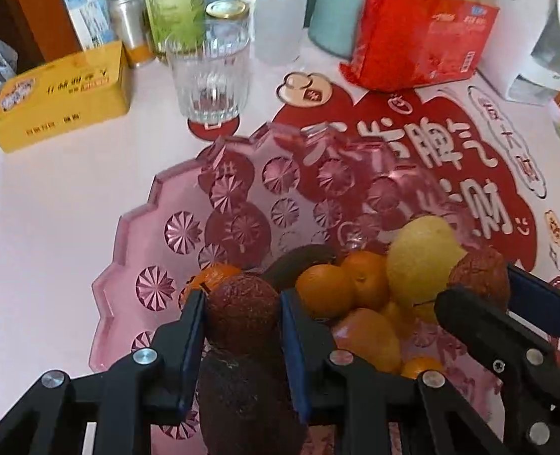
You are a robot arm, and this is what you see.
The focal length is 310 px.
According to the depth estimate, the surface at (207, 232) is 21.8 centimetres from the camera.
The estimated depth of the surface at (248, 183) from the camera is 22.7 centimetres.
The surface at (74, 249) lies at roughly 23.0 centimetres from the camera.
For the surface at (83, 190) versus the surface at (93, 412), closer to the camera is the surface at (93, 412).
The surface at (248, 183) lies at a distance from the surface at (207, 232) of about 4.7 centimetres.
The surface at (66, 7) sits 25.3 centimetres from the camera.
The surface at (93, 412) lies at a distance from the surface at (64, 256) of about 22.0 centimetres.
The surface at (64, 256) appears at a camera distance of 22.6 centimetres.
